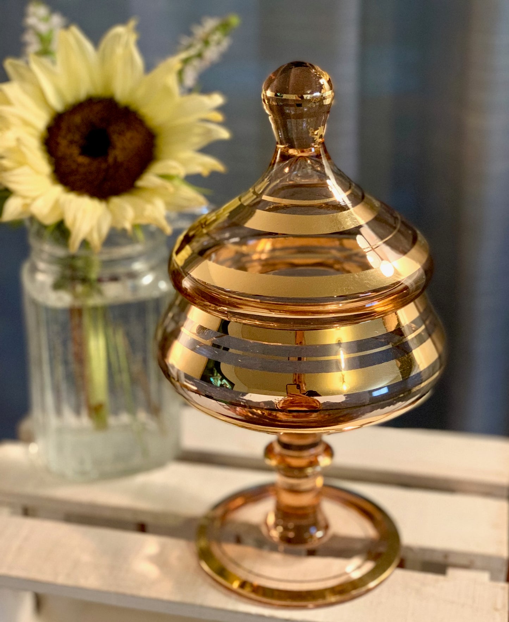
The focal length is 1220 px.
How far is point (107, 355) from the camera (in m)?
0.64
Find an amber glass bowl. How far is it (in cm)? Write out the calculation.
Pixel: (300, 353)
Edges: (297, 603), (300, 62)
Span in pixels = sqrt((300 - 297)^2 + (603 - 62)^2) = 541 px
Real span ≈ 22.5 cm
Depth = focal length * real span / span in pixels = 1220 * 22.5 / 541 = 50.7 cm
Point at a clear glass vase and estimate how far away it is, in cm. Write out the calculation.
Pixel: (98, 353)
Edges: (91, 251), (105, 476)
Span in pixels = sqrt((105 - 91)^2 + (476 - 251)^2) = 225 px
Real span ≈ 12.0 cm
Depth = focal length * real span / span in pixels = 1220 * 12.0 / 225 = 65.1 cm
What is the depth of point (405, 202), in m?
0.80
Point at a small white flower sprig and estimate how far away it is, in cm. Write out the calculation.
Pixel: (204, 47)
Edges: (180, 82), (231, 14)
Span in pixels = sqrt((231 - 180)^2 + (82 - 14)^2) = 85 px
Real span ≈ 4.4 cm
Depth = focal length * real span / span in pixels = 1220 * 4.4 / 85 = 63.2 cm
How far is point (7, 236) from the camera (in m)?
0.86
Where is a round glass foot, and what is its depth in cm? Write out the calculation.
Pixel: (297, 564)
Edges: (198, 547), (398, 553)
Span in pixels = sqrt((398 - 198)^2 + (553 - 547)^2) = 200 px
Real span ≈ 9.5 cm
Depth = focal length * real span / span in pixels = 1220 * 9.5 / 200 = 58.0 cm
